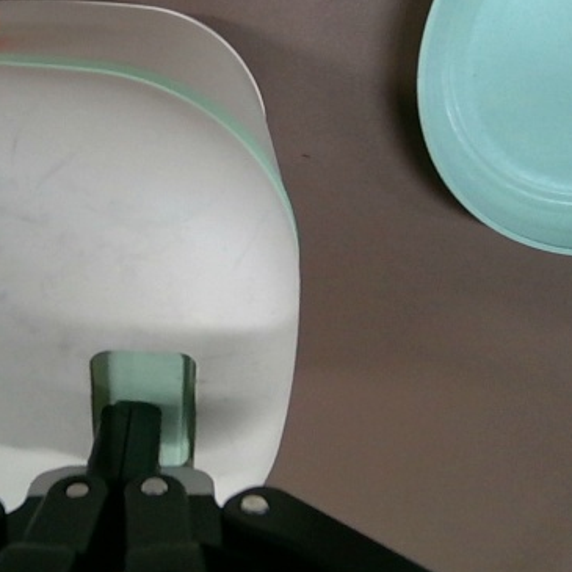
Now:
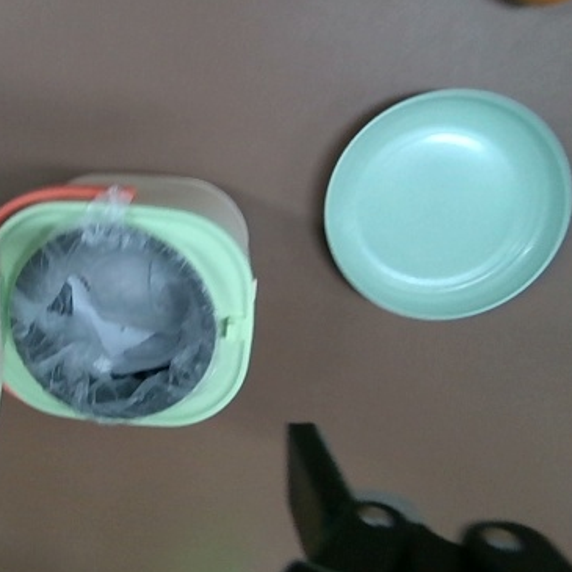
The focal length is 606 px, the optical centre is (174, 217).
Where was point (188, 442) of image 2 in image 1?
hidden
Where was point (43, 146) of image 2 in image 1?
out of view
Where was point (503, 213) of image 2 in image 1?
out of view
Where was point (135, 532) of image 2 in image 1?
hidden
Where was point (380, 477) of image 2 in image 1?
[455, 470]
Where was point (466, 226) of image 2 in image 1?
out of view
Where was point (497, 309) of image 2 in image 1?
out of view
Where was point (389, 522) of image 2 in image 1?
on the gripper
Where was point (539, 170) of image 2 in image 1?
out of view
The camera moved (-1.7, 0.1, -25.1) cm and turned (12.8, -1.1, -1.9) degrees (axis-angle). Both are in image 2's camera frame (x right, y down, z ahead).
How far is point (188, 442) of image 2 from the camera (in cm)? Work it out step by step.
In image 1: hidden, so can't triangulate
Estimated depth ~ 62.1 cm
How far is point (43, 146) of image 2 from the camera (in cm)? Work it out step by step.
In image 1: out of view, so can't triangulate
Estimated depth ~ 56.0 cm
